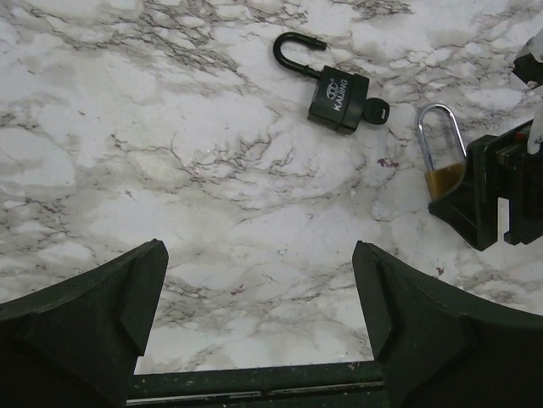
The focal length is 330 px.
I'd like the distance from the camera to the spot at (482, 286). About 37.2 centimetres
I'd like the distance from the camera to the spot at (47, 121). About 29.5 centimetres
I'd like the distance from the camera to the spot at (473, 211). About 29.8 centimetres
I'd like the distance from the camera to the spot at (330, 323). About 33.9 centimetres
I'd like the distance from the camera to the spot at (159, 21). About 31.4 centimetres
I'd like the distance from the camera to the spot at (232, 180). About 32.3 centimetres
